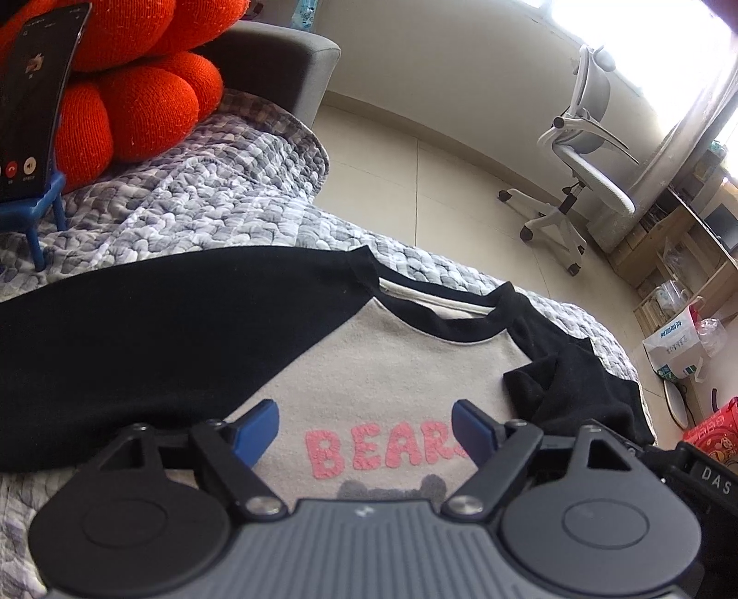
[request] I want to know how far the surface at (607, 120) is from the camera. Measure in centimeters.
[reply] 136 cm.
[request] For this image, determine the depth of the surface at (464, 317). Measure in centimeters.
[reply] 27 cm.
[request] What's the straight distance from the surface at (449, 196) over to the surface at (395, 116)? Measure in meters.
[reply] 0.71 m.
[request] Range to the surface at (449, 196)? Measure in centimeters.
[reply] 141 cm.
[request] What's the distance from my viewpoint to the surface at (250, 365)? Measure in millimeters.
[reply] 181 mm.
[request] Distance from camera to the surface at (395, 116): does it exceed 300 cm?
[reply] No.
